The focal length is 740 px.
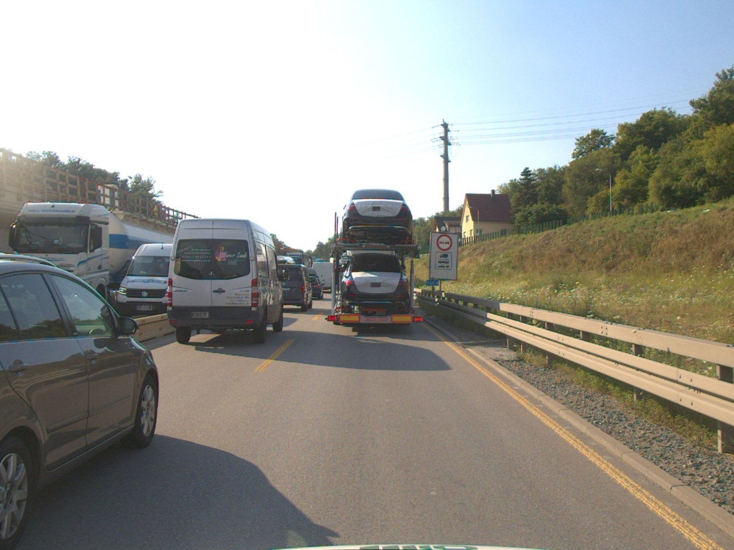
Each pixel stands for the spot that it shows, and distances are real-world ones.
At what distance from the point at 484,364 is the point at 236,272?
5424 millimetres

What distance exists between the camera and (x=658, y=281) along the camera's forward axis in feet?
123

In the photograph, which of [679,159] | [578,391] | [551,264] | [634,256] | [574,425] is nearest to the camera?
[574,425]

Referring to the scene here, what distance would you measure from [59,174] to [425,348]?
2847cm

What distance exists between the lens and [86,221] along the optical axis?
24370mm

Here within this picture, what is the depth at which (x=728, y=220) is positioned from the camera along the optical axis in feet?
134

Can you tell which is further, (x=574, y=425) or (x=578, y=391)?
(x=578, y=391)

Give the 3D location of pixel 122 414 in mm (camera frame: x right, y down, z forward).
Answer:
(-1915, 1038, 5840)

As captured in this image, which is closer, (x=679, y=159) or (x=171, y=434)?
(x=171, y=434)

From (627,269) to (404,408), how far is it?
40797 mm

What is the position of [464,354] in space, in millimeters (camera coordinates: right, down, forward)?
(1929, 1483, 14583)

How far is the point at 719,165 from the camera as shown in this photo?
69210mm

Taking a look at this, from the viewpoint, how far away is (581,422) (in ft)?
24.9

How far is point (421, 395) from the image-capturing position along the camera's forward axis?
9.51 meters

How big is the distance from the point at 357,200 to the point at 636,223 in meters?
40.2

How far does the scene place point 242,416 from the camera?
26.9 ft

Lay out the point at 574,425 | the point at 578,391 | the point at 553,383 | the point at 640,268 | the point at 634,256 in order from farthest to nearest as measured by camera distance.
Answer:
1. the point at 634,256
2. the point at 640,268
3. the point at 553,383
4. the point at 578,391
5. the point at 574,425

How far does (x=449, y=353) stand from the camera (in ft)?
47.9

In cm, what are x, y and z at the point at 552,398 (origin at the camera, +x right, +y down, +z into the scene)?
(222, 142, 886)

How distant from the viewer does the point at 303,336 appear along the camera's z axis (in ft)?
60.8

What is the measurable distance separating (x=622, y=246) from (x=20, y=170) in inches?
1456

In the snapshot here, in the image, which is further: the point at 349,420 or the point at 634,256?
the point at 634,256

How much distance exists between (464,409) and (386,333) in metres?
10.8
